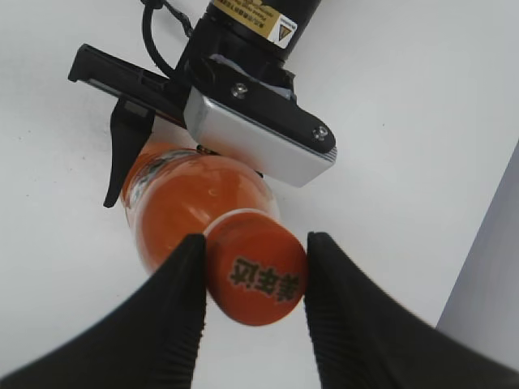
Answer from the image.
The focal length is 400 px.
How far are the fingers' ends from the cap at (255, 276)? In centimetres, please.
Something like 1.5 centimetres.
